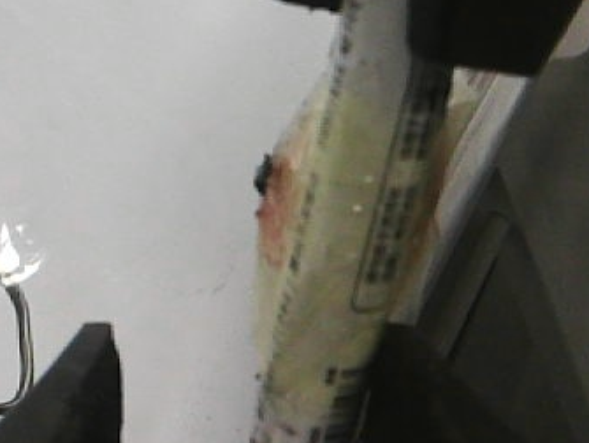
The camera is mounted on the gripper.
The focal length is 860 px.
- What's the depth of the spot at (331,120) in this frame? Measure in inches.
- 4.1in
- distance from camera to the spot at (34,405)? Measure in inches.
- 3.5in
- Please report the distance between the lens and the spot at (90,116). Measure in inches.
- 8.5in
